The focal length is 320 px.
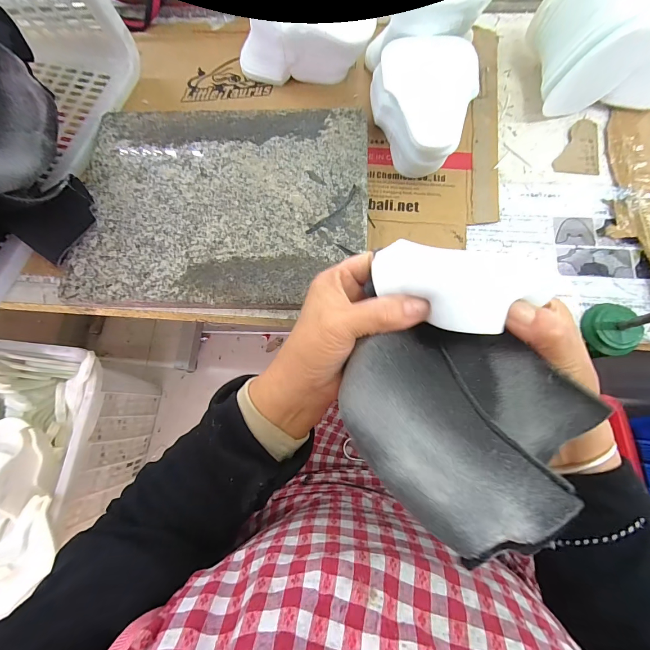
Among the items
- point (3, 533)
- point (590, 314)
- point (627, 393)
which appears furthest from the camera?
point (627, 393)

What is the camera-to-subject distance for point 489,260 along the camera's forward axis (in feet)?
0.781

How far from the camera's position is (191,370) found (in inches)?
44.00

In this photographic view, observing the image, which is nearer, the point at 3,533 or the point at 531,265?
the point at 531,265

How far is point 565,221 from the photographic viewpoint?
431mm

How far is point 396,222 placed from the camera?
441mm

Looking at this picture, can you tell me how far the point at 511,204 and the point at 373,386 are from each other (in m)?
0.385

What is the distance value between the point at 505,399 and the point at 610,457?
0.091m

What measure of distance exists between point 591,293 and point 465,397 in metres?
0.322

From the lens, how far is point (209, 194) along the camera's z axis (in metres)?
0.446

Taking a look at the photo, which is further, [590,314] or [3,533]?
[3,533]

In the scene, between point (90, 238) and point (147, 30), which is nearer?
point (90, 238)

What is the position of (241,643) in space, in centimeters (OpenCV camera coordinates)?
(-3.7, 14.1, 14.3)

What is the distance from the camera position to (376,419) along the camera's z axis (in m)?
0.191

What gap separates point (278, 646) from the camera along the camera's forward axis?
0.142m

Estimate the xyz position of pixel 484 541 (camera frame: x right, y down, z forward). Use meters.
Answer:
(0.075, 0.101, 0.151)

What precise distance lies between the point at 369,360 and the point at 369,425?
0.042 metres

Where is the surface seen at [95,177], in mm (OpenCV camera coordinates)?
(-331, -212, 467)

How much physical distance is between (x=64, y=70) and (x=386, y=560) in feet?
2.655

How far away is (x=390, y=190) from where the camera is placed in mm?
456

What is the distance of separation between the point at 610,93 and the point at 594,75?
0.238 ft

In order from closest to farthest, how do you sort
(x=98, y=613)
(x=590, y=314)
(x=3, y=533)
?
(x=98, y=613), (x=590, y=314), (x=3, y=533)

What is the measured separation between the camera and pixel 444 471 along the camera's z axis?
17.3cm
